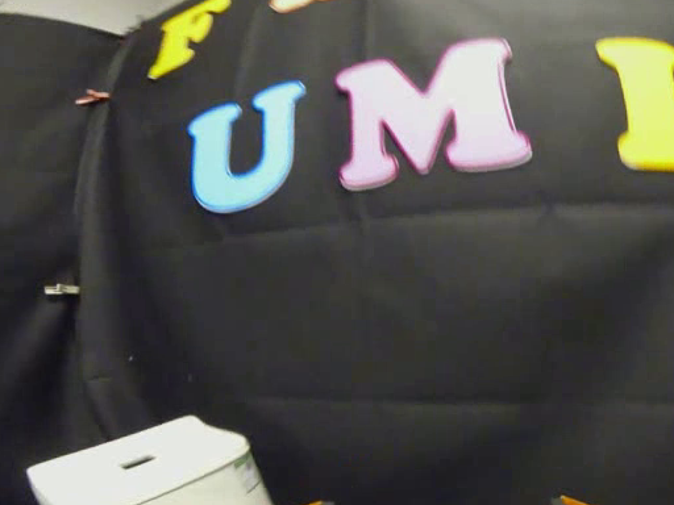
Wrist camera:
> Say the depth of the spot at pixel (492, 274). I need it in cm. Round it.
72 cm, roughly.
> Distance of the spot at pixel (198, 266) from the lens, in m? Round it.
About 1.05 m.
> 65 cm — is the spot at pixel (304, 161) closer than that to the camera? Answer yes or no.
no
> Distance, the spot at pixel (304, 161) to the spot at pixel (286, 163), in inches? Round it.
The distance is about 2 in.
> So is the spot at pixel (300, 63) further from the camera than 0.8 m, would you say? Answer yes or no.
yes
